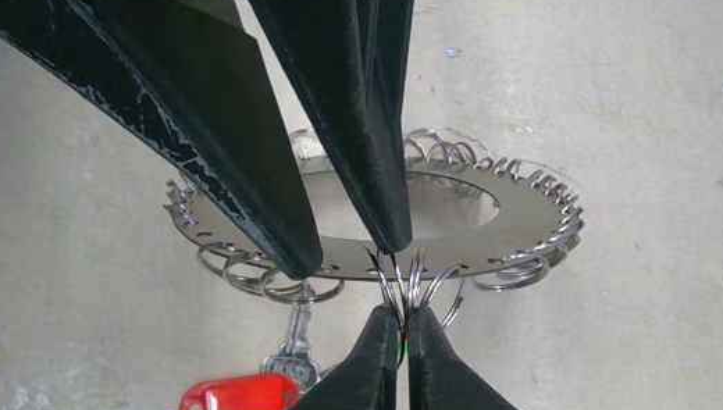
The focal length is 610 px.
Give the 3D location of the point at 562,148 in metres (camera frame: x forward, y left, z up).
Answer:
(0.294, -0.099, 0.028)

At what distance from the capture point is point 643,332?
27.5 cm

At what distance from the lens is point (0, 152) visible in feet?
0.89

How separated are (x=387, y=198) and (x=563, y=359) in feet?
0.62

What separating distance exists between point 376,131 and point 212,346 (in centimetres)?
17.4

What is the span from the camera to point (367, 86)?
11.2 cm

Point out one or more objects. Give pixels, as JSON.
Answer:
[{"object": "keyring", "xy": [505, 227]}]

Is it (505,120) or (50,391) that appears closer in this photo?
(50,391)

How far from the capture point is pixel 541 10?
0.31m

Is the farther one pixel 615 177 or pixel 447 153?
pixel 615 177

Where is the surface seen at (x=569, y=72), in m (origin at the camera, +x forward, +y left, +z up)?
(0.305, -0.106, 0.067)

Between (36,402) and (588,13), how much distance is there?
0.31m

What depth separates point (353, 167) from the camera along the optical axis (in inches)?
4.45

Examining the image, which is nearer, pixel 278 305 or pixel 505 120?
pixel 278 305

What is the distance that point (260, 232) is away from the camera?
0.402ft

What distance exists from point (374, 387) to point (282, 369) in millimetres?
174

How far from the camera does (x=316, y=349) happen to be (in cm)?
26.1

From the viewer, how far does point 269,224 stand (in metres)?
0.12
